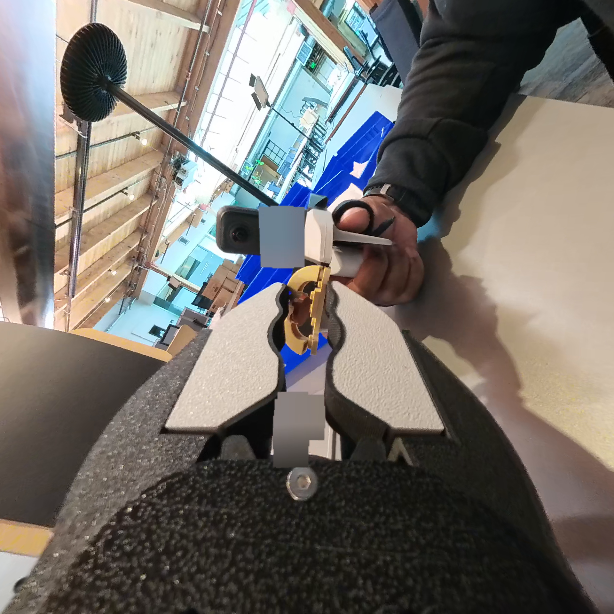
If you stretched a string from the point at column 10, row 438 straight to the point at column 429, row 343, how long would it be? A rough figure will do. 64 cm.
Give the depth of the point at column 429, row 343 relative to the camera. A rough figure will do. 21 cm.
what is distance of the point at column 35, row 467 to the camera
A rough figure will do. 41 cm.
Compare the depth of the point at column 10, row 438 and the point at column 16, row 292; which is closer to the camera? The point at column 10, row 438.
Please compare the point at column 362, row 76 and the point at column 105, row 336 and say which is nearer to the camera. The point at column 105, row 336.
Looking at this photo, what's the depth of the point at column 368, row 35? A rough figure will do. 404 cm.
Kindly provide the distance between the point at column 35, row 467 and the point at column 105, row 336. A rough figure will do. 24 cm.
